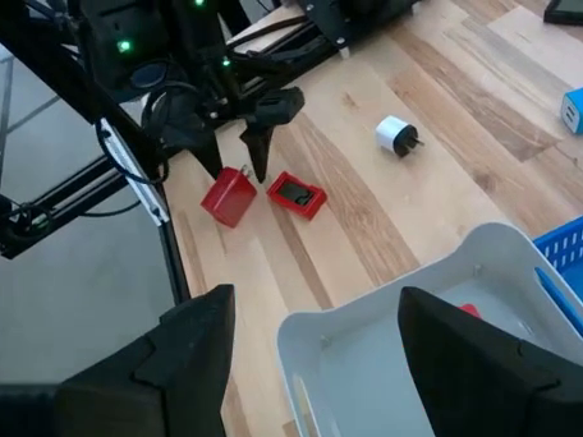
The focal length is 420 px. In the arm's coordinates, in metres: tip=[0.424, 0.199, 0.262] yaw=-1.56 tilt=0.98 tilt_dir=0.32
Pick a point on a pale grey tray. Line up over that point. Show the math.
Pale grey tray: at (483, 256)
Spot straight below the gripper: (438, 424)
Offset right in the picture ≈ 0.061 m
Offset up in the picture ≈ 0.119 m
Picture right, in the arm's axes = (cos(yaw), sin(yaw)) = (cos(-1.56), sin(-1.56)) = (0.011, -1.000)
Picture up, in the arm's axes = (-sin(yaw), cos(yaw)) = (1.000, 0.011)
Move = offset right * picture right + offset up * picture up = 0.061 * (0.011, -1.000) + 0.119 * (1.000, 0.011) = (0.120, -0.060) m
Goal = tip + move = (0.424, 0.199) + (0.120, -0.060) = (0.544, 0.139) m
Length of the move = sqrt(0.120^2 + (-0.060)^2) = 0.134 m
Lined up already (within 0.02 m)? 0.134 >= 0.02, so no
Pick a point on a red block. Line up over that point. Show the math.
Red block: at (230, 198)
Spot straight below the gripper: (438, 424)
Offset right in the picture ≈ -0.178 m
Offset up in the picture ≈ 0.245 m
Picture right, in the arm's axes = (cos(yaw), sin(yaw)) = (cos(-1.56), sin(-1.56)) = (0.011, -1.000)
Picture up, in the arm's axes = (-sin(yaw), cos(yaw)) = (1.000, 0.011)
Move = offset right * picture right + offset up * picture up = -0.178 * (0.011, -1.000) + 0.245 * (1.000, 0.011) = (0.243, 0.181) m
Goal = tip + move = (0.424, 0.199) + (0.243, 0.181) = (0.667, 0.380) m
Length of the move = sqrt(0.243^2 + 0.181^2) = 0.303 m
Lined up already (within 0.02 m)? 0.303 >= 0.02, so no
